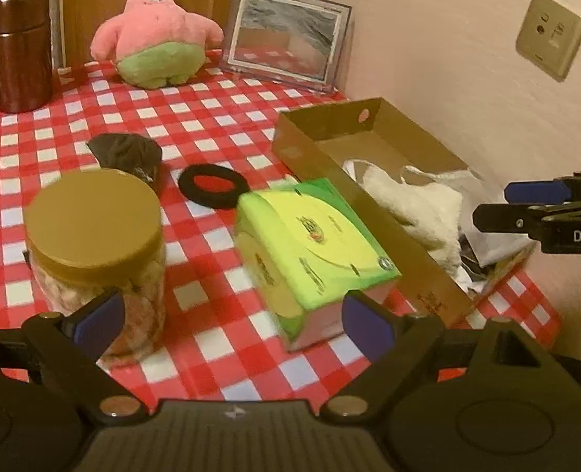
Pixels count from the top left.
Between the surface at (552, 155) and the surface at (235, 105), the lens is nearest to the surface at (552, 155).
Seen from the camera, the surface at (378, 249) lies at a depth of 33.7 centimeters.
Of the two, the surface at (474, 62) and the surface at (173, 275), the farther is the surface at (474, 62).
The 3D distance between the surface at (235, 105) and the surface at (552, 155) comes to 49.5 centimeters.
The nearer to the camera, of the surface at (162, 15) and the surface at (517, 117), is the surface at (517, 117).
